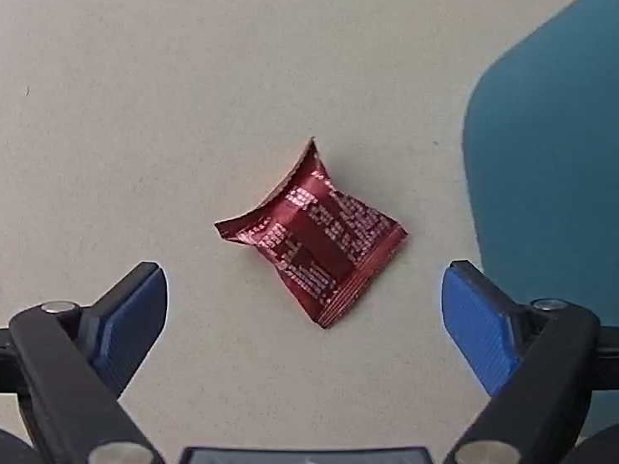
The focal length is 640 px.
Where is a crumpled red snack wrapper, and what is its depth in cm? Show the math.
Pixel: (316, 241)
Edges: (271, 192), (368, 286)
Apparent size = sqrt((368 - 271)**2 + (286 - 192)**2) = 135 px
Real size ~ 6.4 cm
Depth = focal length * real size / apparent size = 640 * 6.4 / 135 = 30.3 cm
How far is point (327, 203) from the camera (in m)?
0.284
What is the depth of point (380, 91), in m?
0.320
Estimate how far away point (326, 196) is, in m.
0.284
